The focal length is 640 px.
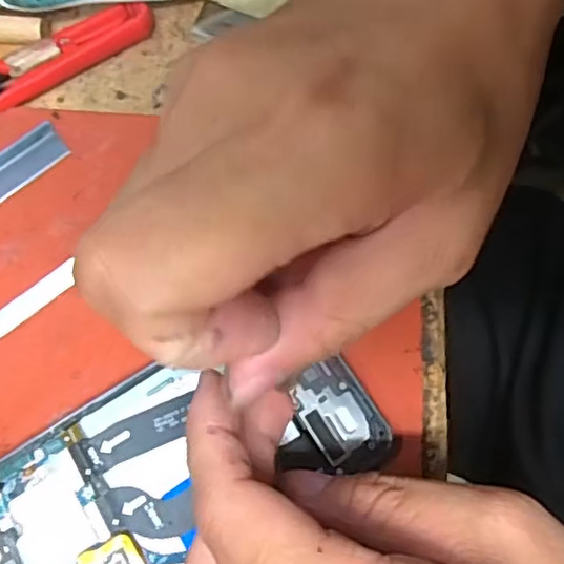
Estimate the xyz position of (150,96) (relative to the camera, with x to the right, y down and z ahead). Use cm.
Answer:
(-5.7, -8.1, 27.3)

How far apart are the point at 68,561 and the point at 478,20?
0.200 metres

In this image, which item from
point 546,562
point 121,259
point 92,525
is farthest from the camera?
point 92,525

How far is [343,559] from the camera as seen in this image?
15.1 centimetres

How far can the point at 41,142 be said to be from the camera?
25.8cm

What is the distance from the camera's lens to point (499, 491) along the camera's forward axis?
0.578 feet

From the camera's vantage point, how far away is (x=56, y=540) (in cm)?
21.4

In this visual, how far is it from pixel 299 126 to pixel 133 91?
0.181 meters

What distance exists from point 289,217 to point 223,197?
0.040 feet

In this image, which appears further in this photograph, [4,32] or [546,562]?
[4,32]

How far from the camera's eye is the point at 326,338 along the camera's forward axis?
0.508 feet

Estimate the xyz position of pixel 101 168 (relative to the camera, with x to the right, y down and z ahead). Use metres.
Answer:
(-0.074, -0.046, 0.257)

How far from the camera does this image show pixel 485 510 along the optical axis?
0.170 m

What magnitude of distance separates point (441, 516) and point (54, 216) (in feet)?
0.577

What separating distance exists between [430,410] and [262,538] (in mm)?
102

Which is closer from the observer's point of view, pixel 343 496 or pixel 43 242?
pixel 343 496

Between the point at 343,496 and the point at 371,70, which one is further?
the point at 343,496

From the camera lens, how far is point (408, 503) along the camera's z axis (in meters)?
0.180

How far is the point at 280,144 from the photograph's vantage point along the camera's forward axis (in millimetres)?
114

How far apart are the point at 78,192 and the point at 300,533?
0.162 m

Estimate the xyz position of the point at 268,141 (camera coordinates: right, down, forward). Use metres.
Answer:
(-0.002, -0.025, 0.114)

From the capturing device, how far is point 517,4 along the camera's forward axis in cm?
15.2

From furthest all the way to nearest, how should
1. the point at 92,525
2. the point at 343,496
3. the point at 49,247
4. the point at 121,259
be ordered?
the point at 49,247, the point at 92,525, the point at 343,496, the point at 121,259
